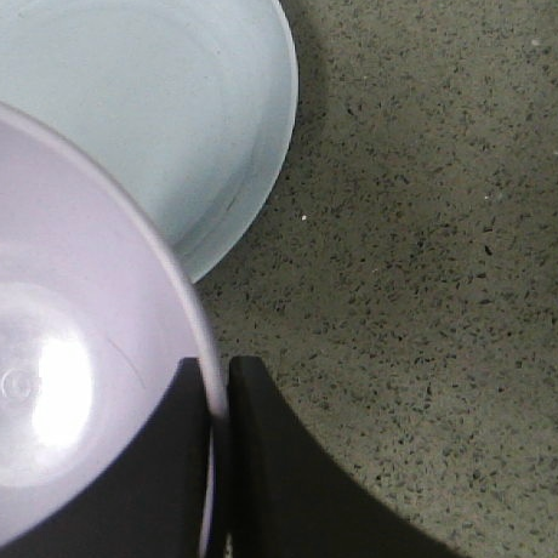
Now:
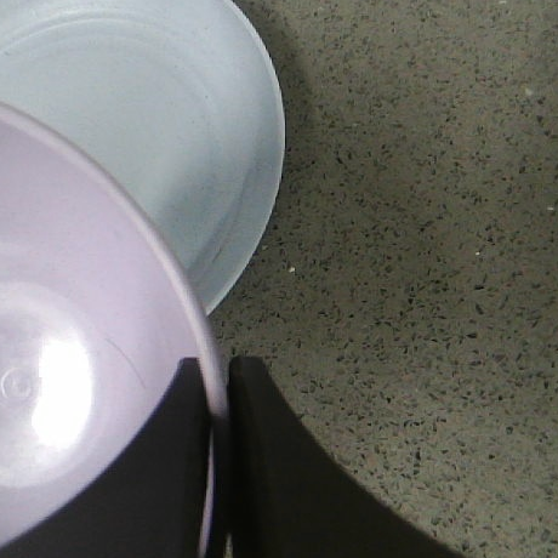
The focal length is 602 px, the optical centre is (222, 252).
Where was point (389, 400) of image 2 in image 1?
[401, 340]
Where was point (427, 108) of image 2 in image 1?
[436, 60]
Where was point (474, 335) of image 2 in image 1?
[484, 275]
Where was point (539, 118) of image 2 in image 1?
[544, 67]
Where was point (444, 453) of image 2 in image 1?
[455, 388]
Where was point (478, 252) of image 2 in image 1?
[487, 197]
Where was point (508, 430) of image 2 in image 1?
[518, 364]
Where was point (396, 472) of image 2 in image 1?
[408, 407]
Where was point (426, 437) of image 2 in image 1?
[437, 373]
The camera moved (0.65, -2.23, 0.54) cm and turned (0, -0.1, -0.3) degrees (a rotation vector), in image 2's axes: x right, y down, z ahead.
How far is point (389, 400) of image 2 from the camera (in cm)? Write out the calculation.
Match in image 1: (401, 340)
Lens distortion: small
Corrected for the turn = (401, 340) rotated by (0, 0.1, 0.3) degrees = (402, 341)
Parallax in y = 341 − 400 = -59 px
Pixels from centre = 341 − 252 = 89 px
Depth = (focal length × move down − pixels from centre × move ahead) / parallax = (602 × (-2.23) − 89 × 0.54) / (-59) = (-1342.46 − 48.06) / (-59) = -1390.52 / (-59) = 23.6 cm
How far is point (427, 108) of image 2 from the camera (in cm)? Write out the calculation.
Match in image 1: (436, 60)
Lens distortion: small
Corrected for the turn = (436, 60) rotated by (0, 0.1, 0.3) degrees = (438, 61)
Parallax in y = 61 − 108 = -47 px
Pixels from centre = 61 − 252 = -191 px
Depth = (focal length × move down − pixels from centre × move ahead) / parallax = (602 × (-2.23) − (-191) × 0.54) / (-47) = (-1342.46 − (-103.14)) / (-47) = -1239.32 / (-47) = 26.4 cm
